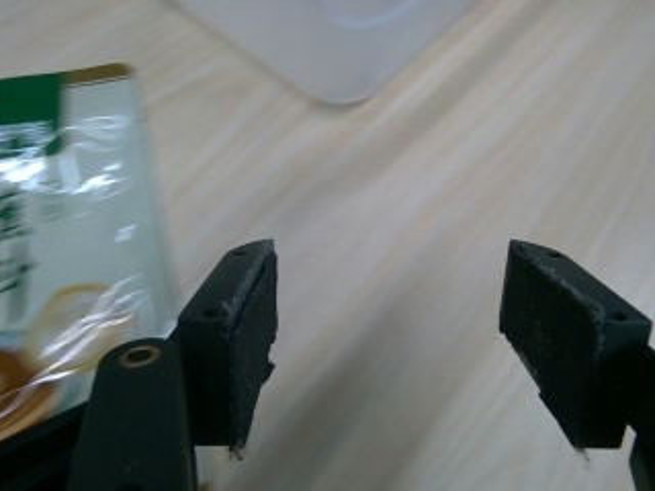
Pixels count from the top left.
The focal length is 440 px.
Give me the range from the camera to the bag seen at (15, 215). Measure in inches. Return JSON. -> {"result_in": 6.3}
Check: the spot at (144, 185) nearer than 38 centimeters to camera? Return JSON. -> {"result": true}
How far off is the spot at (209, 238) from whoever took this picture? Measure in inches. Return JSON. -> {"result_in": 6.6}
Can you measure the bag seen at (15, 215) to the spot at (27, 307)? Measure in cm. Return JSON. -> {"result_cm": 3.7}
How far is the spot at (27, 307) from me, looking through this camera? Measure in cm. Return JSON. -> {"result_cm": 14.5}
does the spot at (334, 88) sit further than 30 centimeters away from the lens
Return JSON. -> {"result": false}
